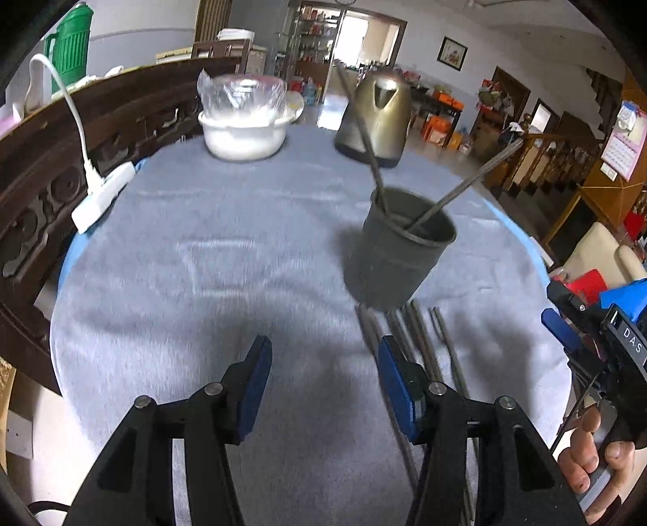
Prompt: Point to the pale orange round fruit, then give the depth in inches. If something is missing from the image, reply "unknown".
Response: unknown

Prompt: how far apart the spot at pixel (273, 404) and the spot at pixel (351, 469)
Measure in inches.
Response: Around 3.2 inches.

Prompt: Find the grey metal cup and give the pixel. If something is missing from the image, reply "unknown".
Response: (398, 259)

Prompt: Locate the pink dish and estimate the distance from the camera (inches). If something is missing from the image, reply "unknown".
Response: unknown

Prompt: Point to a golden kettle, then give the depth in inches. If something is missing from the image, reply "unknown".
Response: (375, 117), 16.3 inches

